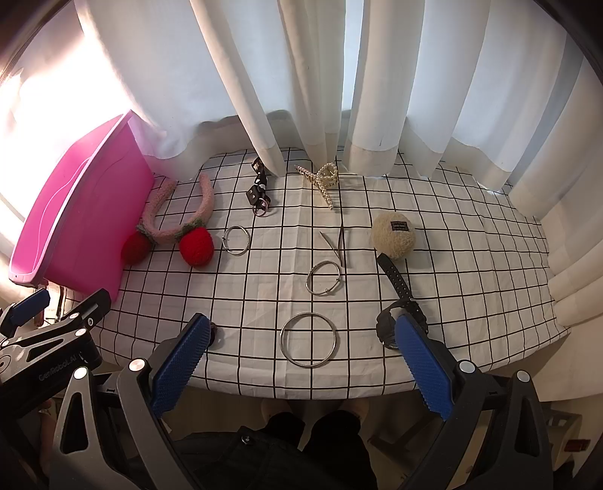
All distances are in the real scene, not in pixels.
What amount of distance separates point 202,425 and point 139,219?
3.233 feet

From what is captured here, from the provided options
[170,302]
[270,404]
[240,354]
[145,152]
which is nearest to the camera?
[240,354]

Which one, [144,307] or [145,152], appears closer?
[144,307]

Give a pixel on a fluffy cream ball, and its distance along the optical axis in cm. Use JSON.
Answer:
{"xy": [393, 236], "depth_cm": 29.4}

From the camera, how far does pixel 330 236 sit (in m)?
0.34

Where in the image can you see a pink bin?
[75, 210]

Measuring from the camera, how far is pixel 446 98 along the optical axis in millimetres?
249

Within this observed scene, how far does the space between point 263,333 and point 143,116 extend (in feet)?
1.33

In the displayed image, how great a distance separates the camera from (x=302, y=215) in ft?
1.18

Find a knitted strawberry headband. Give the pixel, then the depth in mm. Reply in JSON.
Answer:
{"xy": [170, 233], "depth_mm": 322}

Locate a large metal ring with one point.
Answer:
(307, 314)

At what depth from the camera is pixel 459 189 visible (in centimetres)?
38.3

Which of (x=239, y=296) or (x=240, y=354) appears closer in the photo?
(x=240, y=354)

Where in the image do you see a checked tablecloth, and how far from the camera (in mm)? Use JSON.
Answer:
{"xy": [470, 286], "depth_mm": 295}

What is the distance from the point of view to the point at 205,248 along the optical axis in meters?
0.31

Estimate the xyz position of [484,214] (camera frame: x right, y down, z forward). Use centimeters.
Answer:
(36.3, -8.2, 35.5)

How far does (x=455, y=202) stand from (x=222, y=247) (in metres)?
0.43

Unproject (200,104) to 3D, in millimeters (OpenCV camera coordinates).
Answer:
(-195, -285, 339)

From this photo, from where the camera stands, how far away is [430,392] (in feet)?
0.22

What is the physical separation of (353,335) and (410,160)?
1.173 feet

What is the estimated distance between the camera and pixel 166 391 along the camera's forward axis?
63mm

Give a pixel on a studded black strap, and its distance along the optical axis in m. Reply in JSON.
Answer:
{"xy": [260, 189], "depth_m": 0.368}

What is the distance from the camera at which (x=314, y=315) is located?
29.2cm
